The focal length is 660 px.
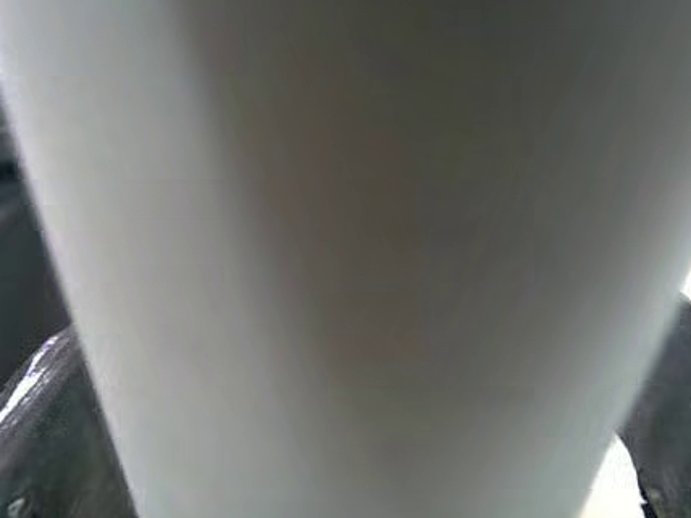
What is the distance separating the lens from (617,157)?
0.159 feet

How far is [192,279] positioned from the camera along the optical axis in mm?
53

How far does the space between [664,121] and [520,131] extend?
0.042 feet

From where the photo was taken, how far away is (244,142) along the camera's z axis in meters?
0.046

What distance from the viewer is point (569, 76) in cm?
4.4

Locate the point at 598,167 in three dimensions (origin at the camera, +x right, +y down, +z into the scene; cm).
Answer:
(1.8, -0.7, 4.8)

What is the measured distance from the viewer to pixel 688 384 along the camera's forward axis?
6.8 centimetres

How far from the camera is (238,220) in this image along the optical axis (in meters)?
0.049

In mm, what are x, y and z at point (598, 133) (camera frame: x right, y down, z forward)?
(18, -9, 47)

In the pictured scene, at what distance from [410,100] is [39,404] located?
4.7 cm

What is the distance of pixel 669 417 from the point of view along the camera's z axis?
70 mm

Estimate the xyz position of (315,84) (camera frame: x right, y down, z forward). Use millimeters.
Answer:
(-2, -12, 43)

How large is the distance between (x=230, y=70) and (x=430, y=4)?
1.4 centimetres

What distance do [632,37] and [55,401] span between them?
0.059 m

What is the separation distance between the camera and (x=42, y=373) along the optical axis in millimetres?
68

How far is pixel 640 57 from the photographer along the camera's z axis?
4.5cm

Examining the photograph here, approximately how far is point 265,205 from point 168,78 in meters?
0.011

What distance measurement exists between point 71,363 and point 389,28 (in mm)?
49
